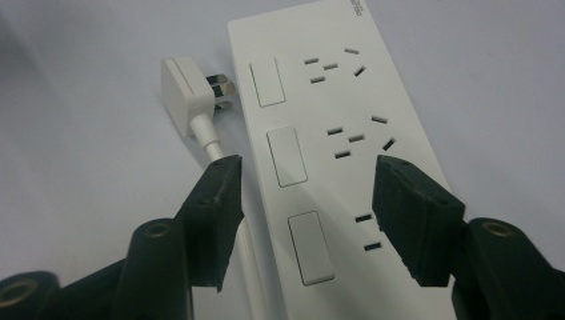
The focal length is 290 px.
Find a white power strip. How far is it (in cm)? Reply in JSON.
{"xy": [331, 115], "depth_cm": 14.6}
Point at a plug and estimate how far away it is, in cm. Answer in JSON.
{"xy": [191, 90], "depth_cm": 14.5}
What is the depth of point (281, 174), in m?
0.137
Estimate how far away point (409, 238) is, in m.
0.079
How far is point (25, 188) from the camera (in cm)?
16.9
